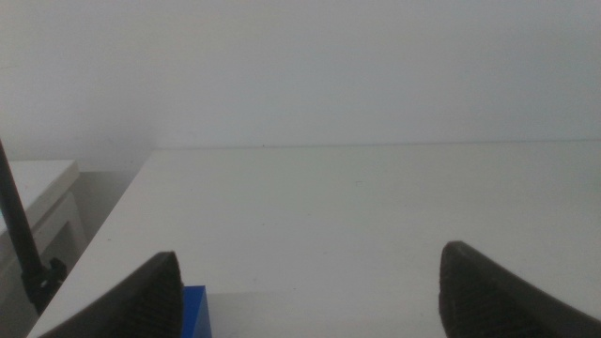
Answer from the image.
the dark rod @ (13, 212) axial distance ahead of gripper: 276 millimetres
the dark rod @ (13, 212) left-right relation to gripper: left
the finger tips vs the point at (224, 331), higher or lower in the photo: higher
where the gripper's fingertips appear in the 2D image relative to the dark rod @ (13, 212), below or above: below
